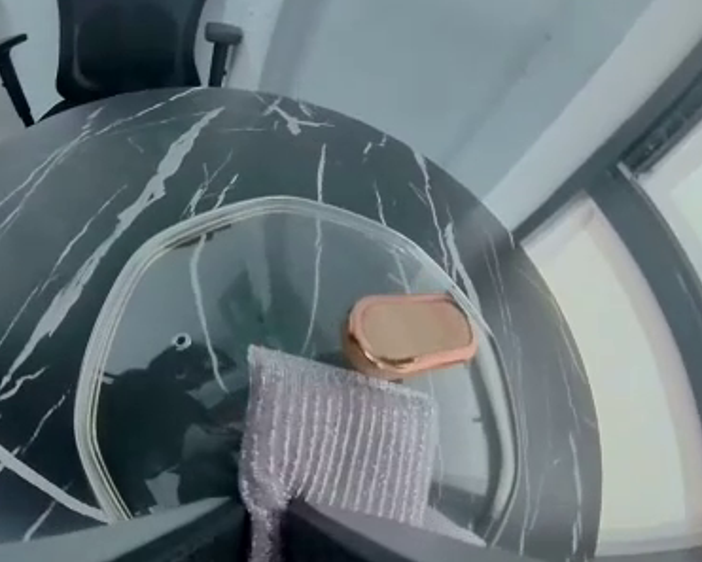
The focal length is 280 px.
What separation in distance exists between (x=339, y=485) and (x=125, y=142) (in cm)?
34.0

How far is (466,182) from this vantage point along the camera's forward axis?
52.8 centimetres

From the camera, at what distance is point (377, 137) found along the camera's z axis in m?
0.476

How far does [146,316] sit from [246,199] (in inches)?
5.44

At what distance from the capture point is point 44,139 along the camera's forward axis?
0.189 meters

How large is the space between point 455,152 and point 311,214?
15.87 inches

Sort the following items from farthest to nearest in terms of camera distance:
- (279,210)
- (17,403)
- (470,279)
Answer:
1. (470,279)
2. (279,210)
3. (17,403)

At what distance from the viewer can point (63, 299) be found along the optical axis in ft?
0.384

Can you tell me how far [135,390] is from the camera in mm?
109

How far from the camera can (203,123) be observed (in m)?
0.297

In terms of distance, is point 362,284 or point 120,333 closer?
point 120,333

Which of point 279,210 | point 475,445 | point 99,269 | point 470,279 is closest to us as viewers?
point 99,269

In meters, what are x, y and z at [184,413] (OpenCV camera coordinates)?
(-0.082, 0.065, 0.115)

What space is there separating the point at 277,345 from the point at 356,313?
0.240 ft

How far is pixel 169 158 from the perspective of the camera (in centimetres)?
23.5

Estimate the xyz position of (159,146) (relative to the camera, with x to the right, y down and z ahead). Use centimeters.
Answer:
(-17.7, -14.5, 24.1)

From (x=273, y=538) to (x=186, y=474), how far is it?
0.057m

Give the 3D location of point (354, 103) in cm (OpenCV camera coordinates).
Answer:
(2.7, -44.7, 71.3)

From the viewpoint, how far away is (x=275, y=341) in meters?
0.167

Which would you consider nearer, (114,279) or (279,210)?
(114,279)

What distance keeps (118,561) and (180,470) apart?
80 millimetres

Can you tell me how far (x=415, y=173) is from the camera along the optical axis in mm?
442

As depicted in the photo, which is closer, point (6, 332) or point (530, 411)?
point (6, 332)
